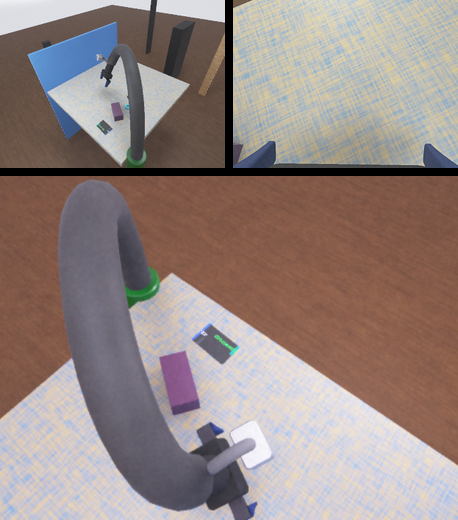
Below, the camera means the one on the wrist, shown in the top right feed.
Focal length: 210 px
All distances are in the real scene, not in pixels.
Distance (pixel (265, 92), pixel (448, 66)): 238 mm.
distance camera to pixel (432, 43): 270 mm.
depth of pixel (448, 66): 259 mm.
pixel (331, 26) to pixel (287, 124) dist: 144 mm.
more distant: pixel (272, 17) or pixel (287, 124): Pixel (272, 17).
